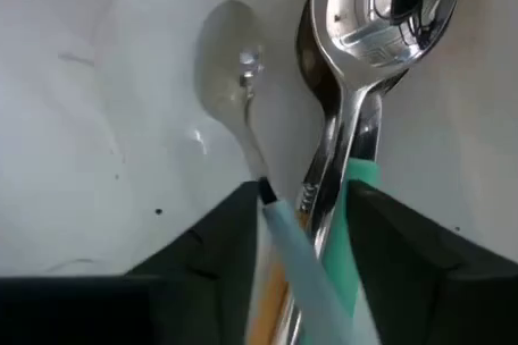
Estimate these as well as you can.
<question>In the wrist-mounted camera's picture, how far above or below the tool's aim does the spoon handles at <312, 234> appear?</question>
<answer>Down 10mm.</answer>
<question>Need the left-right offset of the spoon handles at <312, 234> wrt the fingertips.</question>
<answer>Right 1mm.</answer>
